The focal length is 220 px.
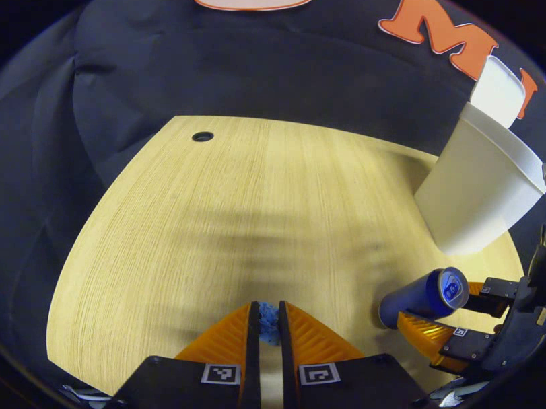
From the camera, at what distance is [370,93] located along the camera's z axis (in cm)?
38.1

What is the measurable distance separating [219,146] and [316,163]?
174mm

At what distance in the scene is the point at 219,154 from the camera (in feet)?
1.14

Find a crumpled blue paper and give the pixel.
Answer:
(269,323)

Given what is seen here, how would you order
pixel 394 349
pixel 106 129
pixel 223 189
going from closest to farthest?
1. pixel 394 349
2. pixel 223 189
3. pixel 106 129

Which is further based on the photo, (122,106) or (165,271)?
(122,106)

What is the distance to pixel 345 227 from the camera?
27.2cm

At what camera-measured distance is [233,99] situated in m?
0.42

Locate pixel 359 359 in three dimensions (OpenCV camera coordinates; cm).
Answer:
(3.6, 7.0, 6.0)

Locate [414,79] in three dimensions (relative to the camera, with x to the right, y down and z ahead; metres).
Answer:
(0.317, -0.326, 0.324)

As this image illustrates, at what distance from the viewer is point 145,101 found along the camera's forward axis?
399mm

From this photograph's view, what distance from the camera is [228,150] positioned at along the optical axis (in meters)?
0.36

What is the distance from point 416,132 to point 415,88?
0.14 m

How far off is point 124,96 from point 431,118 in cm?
75.8

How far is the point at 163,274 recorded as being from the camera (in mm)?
196

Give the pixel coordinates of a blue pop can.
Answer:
(422,297)

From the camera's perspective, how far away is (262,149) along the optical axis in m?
0.37

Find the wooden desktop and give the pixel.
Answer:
(240,224)

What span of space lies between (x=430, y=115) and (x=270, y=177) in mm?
448

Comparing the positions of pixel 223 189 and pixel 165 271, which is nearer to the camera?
pixel 165 271
